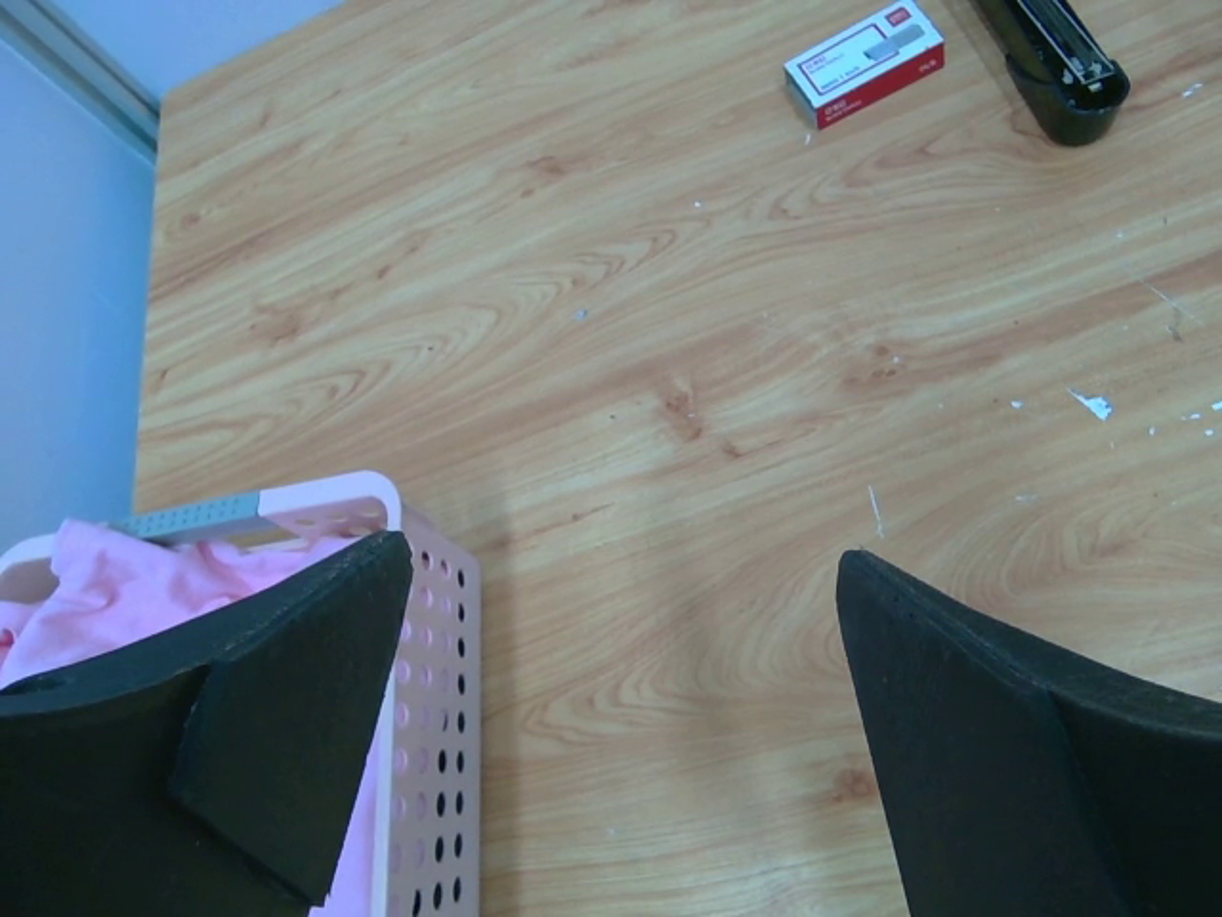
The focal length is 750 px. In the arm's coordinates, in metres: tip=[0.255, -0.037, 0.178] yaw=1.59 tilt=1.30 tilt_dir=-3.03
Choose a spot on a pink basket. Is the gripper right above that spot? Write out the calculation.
Pink basket: at (426, 841)
Spot straight below the gripper: (754, 675)
Offset right in the picture ≈ -0.108 m
Offset up in the picture ≈ -0.062 m
Picture right, in the arm's axes = (cos(yaw), sin(yaw)) = (cos(1.59), sin(1.59)) = (-0.019, 1.000)
Picture up, in the arm's axes = (-sin(yaw), cos(yaw)) = (-1.000, -0.019)
Move = offset right * picture right + offset up * picture up = -0.108 * (-0.019, 1.000) + (-0.062) * (-1.000, -0.019) = (0.064, -0.107) m
New position = tip + move = (0.255, -0.037) + (0.064, -0.107) = (0.319, -0.144) m
Length of the move = sqrt(0.064^2 + (-0.107)^2) = 0.125 m
Lined up (within 0.02 m)? 0.125 >= 0.02, so no
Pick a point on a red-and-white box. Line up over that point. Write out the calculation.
Red-and-white box: at (892, 48)
Spot straight below the gripper: (754, 675)
Offset right in the picture ≈ 0.086 m
Offset up in the picture ≈ 0.293 m
Picture right, in the arm's axes = (cos(yaw), sin(yaw)) = (cos(1.59), sin(1.59)) = (-0.019, 1.000)
Picture up, in the arm's axes = (-sin(yaw), cos(yaw)) = (-1.000, -0.019)
Move = offset right * picture right + offset up * picture up = 0.086 * (-0.019, 1.000) + 0.293 * (-1.000, -0.019) = (-0.295, 0.080) m
New position = tip + move = (0.255, -0.037) + (-0.295, 0.080) = (-0.040, 0.043) m
Length of the move = sqrt((-0.295)^2 + 0.080^2) = 0.306 m
Lined up before moving (within 0.02 m)? 0.306 >= 0.02, so no
